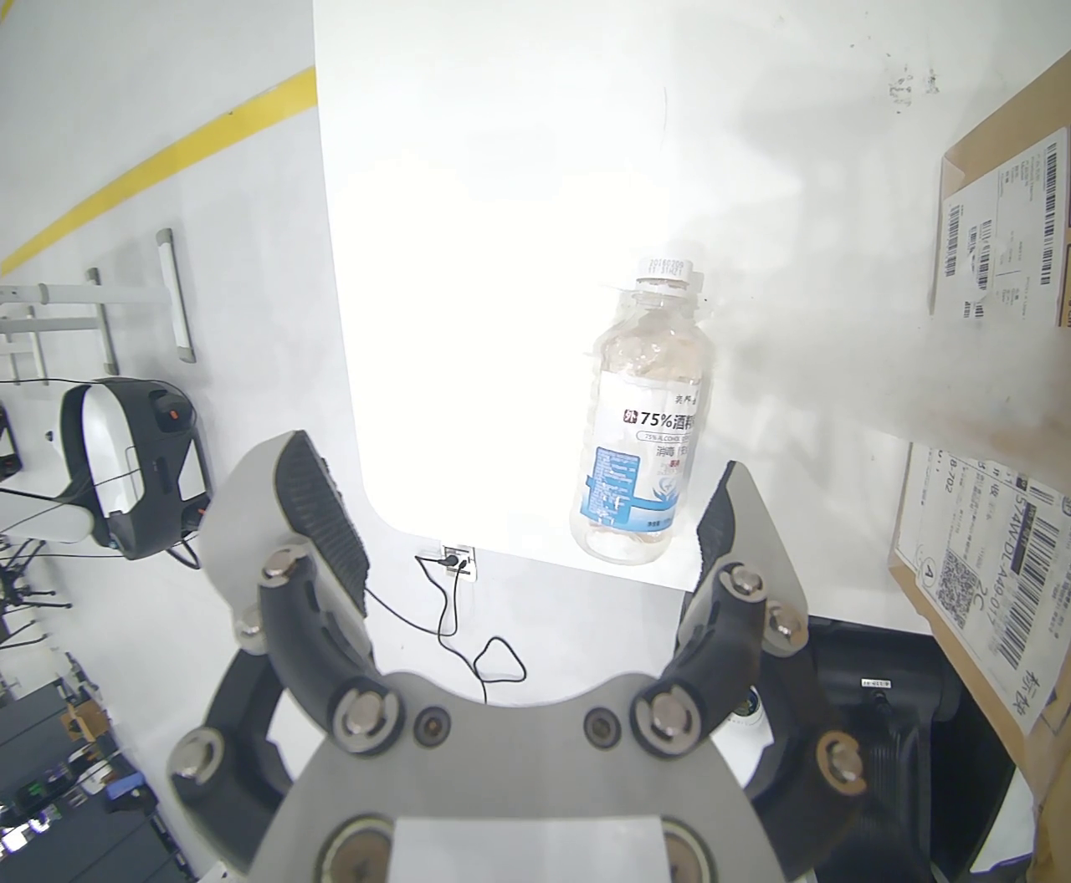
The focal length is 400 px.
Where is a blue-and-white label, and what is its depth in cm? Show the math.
Position in the image: (645, 421)
Edge pixels: (627, 530), (650, 381)
Size in pixels = √((650 - 627)² + (530 - 381)²) = 151 px
Actual size ≈ 8.7 cm
Depth = focal length × actual size / size in pixels = 400 × 8.7 / 151 = 23.0 cm
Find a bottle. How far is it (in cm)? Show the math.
Position in the image: (653, 357)
Edge pixels: (621, 564), (665, 258)
Size in pixels = √((665 - 621)² + (564 - 258)²) = 309 px
Actual size ≈ 17.8 cm
Depth = focal length × actual size / size in pixels = 400 × 17.8 / 309 = 23.0 cm
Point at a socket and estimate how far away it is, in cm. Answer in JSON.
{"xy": [466, 574], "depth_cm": 115.0}
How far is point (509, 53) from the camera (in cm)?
25.0
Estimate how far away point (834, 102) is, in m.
0.193
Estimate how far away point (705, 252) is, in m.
0.237
